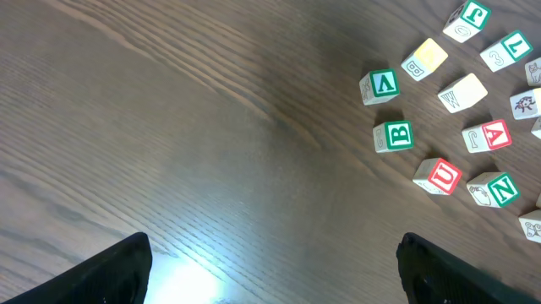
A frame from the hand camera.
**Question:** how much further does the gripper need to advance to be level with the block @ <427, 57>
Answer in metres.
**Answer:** approximately 0.252 metres

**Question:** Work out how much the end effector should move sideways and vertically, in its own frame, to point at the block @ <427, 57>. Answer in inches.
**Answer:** 6.9 inches to the right, 1.3 inches up

